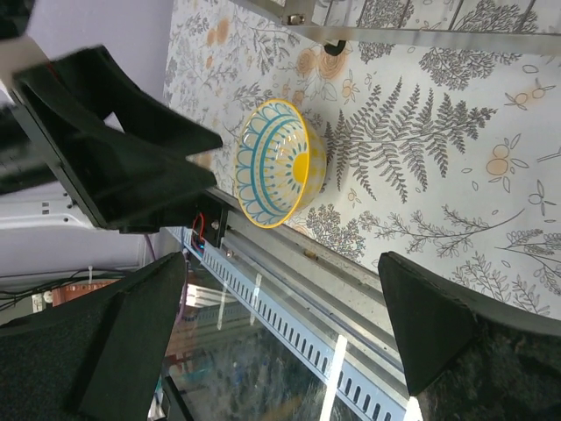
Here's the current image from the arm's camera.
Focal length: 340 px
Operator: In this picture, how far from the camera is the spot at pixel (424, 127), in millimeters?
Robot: 262 mm
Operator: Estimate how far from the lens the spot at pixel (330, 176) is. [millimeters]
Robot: 339 mm
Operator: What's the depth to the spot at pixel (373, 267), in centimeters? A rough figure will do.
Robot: 30 cm
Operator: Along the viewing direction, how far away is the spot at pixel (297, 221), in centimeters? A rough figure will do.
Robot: 38 cm
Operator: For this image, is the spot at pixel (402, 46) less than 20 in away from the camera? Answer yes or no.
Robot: yes
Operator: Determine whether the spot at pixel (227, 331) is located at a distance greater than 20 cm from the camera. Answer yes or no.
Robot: yes
